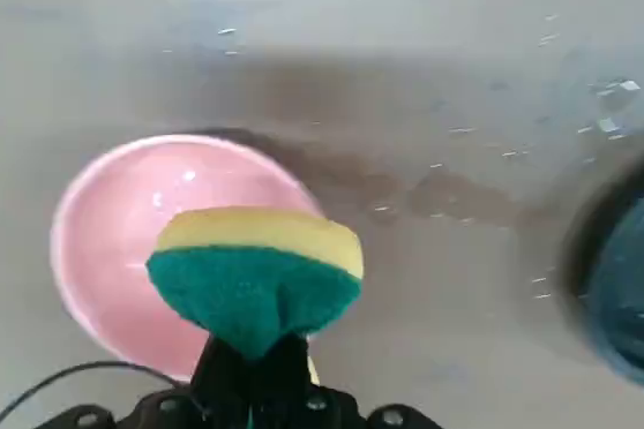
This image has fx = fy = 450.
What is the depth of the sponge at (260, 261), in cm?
14.3
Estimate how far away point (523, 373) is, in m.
0.301
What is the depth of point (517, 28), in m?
0.220
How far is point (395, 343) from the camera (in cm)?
29.4
